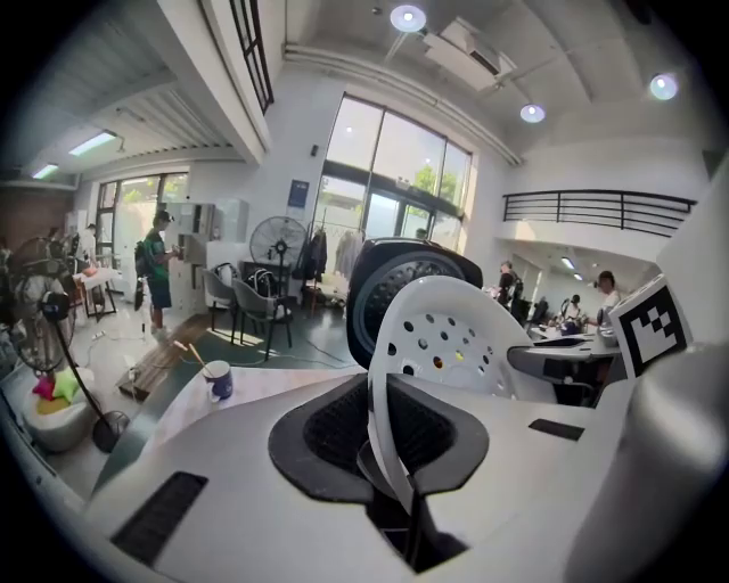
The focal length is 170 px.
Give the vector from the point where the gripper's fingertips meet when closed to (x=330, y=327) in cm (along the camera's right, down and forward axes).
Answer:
(-58.4, 48.3, 231.7)

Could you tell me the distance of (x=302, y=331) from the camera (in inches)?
83.52

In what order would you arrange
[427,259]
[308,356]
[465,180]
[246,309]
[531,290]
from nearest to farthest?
[427,259] < [246,309] < [308,356] < [465,180] < [531,290]

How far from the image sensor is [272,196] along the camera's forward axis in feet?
7.933

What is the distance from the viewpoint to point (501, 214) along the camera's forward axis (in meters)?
3.967

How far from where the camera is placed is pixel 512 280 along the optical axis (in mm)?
2939

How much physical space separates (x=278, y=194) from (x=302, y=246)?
3.206 feet

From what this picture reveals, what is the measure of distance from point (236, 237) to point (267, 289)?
1575 millimetres

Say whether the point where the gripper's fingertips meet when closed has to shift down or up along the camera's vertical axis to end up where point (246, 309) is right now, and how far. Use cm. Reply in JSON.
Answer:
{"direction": "down", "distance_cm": 11.5}

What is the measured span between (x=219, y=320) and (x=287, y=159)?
2.691 m

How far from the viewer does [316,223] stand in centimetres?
294.4

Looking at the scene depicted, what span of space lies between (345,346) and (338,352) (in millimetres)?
159

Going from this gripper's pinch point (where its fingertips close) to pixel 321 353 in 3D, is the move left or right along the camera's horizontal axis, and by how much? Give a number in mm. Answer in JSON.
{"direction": "left", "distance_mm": 544}

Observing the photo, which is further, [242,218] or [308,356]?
[242,218]

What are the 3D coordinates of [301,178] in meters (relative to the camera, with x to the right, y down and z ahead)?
(-1.165, -1.881, 2.486)

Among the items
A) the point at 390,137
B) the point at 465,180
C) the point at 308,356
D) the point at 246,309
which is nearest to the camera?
the point at 246,309

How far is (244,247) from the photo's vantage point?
7.655 feet

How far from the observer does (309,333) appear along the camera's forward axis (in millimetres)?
2128

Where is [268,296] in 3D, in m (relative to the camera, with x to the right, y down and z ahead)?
(-0.902, 0.056, 1.391)

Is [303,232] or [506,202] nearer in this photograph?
[303,232]

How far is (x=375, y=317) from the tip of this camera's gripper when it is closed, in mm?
187

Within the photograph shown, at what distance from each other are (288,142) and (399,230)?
2.677 metres

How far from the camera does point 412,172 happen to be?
10.747 ft

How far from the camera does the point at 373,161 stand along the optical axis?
2.952 m

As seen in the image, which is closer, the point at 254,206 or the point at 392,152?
the point at 254,206

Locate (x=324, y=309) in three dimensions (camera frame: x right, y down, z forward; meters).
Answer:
(-0.822, 0.333, 2.968)

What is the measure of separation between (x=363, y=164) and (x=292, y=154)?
1.351 metres
